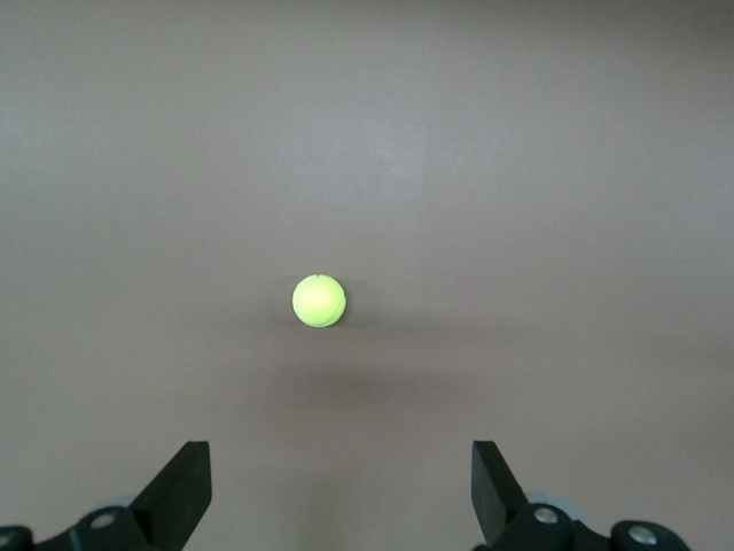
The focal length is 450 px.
Tell me the distance from the viewpoint to pixel [414, 116]. Answer in a sentence.
From the viewpoint of this photo, pixel [414, 116] is 55.1 centimetres away.
Tell me the distance from the viewpoint to pixel [595, 506]. Answer in a sentence.
From the viewpoint of this photo, pixel [595, 506] is 60.7 centimetres away.
Tell me the distance from the viewpoint to pixel [356, 332]. Answer in a sentence.
From the viewpoint of this photo, pixel [356, 332] is 58.9 centimetres away.
Tell me the distance from the viewpoint to pixel [72, 204]. Answer in a sentence.
From the viewpoint of this photo, pixel [72, 204] is 57.9 centimetres away.
Tell me the distance from the viewpoint to pixel [619, 447]. Answer in a sentence.
From the viewpoint of this photo, pixel [619, 447] is 59.6 centimetres away.
Tell me the distance from the viewpoint to pixel [232, 279]. Answer in a sentence.
From the viewpoint of this photo, pixel [232, 279] is 58.5 centimetres away.
